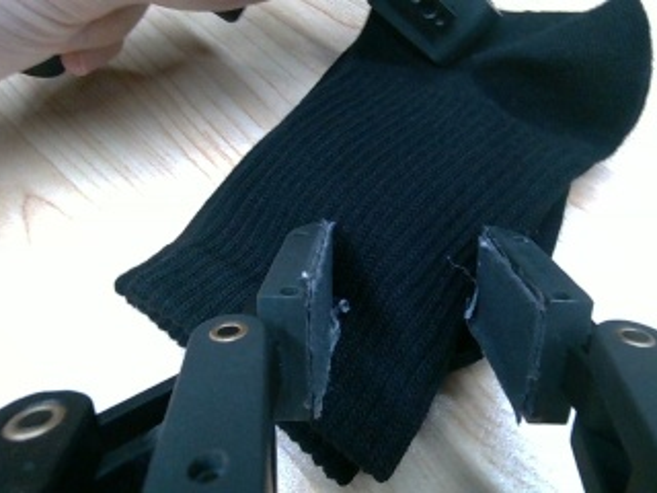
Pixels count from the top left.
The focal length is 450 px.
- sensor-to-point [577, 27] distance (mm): 112
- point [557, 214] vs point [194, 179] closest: point [557, 214]
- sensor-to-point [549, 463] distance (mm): 93
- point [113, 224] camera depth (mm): 141
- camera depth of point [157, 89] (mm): 170
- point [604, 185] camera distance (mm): 122
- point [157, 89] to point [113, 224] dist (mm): 59
